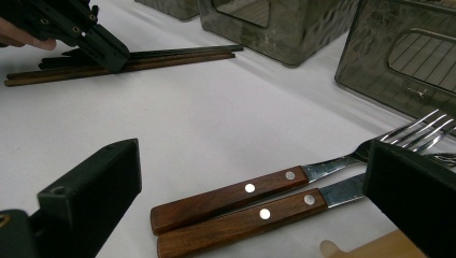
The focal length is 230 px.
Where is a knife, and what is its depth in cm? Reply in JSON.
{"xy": [221, 231], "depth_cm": 12.5}
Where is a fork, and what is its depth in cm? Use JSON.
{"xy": [180, 213], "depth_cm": 13.3}
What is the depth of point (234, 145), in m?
0.175
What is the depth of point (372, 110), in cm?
18.7
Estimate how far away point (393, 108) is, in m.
0.185
